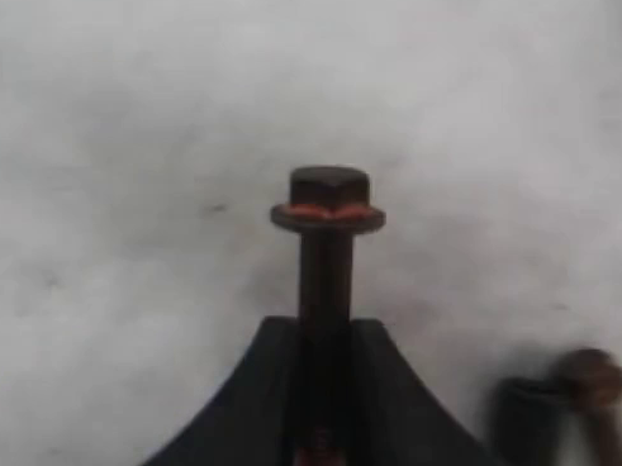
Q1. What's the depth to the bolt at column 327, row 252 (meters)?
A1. 0.104

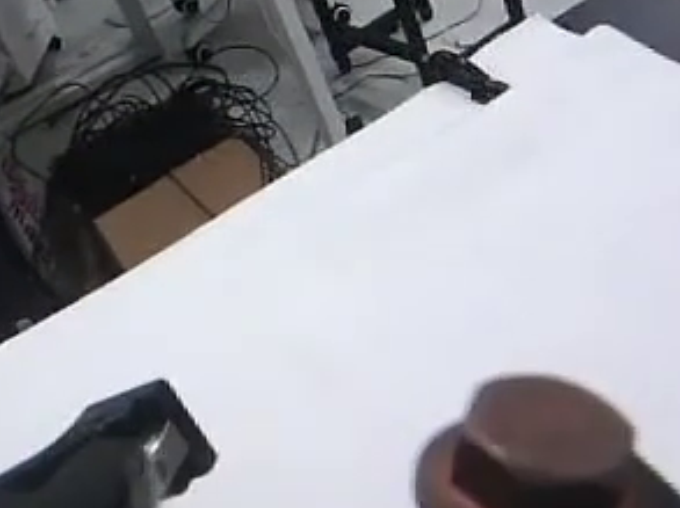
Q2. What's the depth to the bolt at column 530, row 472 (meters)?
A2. 0.083

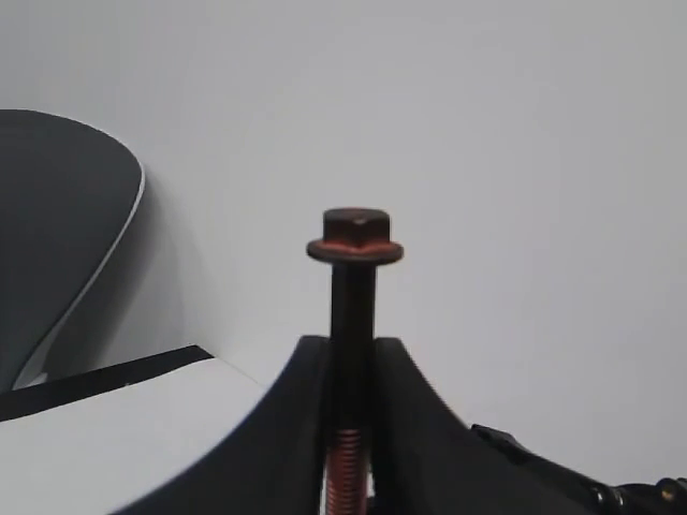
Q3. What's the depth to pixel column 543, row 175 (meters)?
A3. 0.547

